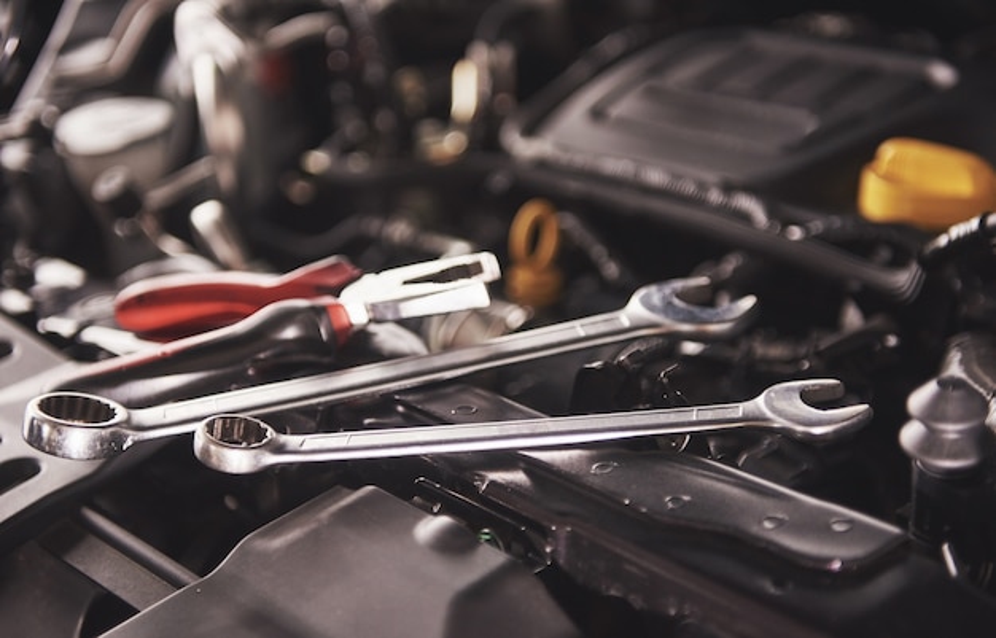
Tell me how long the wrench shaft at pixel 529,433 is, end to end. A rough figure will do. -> 193 mm, roughly.
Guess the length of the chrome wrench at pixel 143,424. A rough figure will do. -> Around 225 mm long.
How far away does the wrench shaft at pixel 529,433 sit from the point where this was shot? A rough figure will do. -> Roughly 542 mm.
